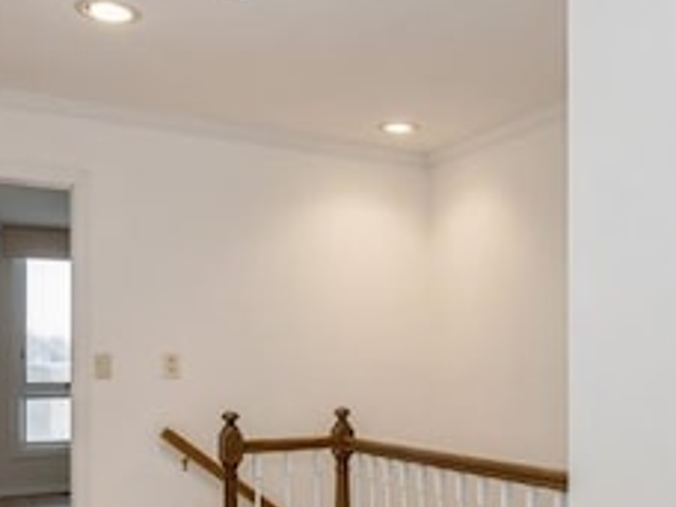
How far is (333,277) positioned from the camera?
4405mm

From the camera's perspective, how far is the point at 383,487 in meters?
3.21

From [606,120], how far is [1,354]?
22.3 ft

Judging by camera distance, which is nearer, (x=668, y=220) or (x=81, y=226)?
(x=668, y=220)

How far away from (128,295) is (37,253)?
160 inches

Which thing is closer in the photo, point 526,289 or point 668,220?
point 668,220

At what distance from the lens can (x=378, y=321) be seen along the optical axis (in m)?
4.48

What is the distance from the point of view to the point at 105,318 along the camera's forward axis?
12.8 feet

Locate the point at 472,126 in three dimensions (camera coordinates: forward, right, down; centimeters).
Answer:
(407, 67, -60)

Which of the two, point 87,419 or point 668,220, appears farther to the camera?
point 87,419

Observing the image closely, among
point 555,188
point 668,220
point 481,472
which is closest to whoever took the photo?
point 668,220

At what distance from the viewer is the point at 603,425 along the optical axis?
6.26 ft

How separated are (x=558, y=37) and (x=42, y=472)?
21.1 ft

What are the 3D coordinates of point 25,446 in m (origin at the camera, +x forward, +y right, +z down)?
(7.72, -2.65, 1.72)

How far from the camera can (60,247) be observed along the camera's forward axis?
7.79 m

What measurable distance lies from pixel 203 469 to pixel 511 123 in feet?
7.10

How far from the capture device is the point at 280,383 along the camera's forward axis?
4.22 metres

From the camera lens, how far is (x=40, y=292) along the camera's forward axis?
7915 mm

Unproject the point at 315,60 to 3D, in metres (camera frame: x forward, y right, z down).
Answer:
(3.30, -0.05, -0.71)

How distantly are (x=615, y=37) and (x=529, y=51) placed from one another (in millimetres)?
1129

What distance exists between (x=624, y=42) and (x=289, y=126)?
8.00 ft

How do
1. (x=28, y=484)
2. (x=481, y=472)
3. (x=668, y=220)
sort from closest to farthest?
(x=668, y=220), (x=481, y=472), (x=28, y=484)

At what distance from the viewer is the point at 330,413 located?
4.34m
